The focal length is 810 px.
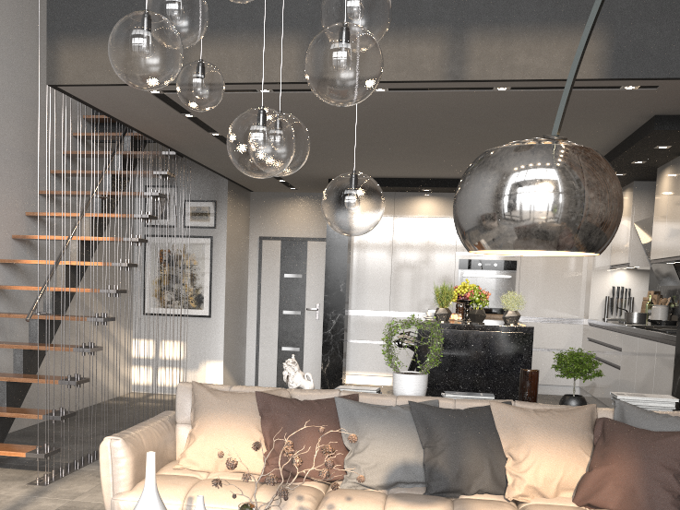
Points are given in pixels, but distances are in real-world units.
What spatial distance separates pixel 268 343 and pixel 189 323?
1428mm

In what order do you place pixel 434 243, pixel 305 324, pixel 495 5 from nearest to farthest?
pixel 495 5 < pixel 434 243 < pixel 305 324

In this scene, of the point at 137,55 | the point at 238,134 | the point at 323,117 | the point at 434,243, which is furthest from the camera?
the point at 434,243

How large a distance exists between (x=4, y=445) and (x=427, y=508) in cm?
324

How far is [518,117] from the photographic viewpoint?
5.99 meters

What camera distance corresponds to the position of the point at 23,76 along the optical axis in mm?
7331

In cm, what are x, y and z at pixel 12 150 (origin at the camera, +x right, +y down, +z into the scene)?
(-288, -91, 711)

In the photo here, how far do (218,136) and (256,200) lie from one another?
3999 mm

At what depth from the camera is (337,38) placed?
244 centimetres

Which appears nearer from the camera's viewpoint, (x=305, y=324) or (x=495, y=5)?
(x=495, y=5)

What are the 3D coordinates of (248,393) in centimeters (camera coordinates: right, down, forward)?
(-51, 78, 447)

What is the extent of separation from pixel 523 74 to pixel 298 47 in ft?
4.41

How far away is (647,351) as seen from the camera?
654 centimetres

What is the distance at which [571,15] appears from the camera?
4932mm

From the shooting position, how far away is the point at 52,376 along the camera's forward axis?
5.90m

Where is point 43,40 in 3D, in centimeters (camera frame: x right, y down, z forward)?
(-277, -199, 772)

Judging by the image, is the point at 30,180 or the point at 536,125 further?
the point at 30,180

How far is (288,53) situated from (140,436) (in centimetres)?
249

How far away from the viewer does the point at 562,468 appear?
4.03m

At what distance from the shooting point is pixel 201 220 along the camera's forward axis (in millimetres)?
9880

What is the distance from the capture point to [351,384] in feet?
31.8

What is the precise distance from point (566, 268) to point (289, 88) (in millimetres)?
5255

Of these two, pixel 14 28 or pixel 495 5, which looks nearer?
pixel 495 5
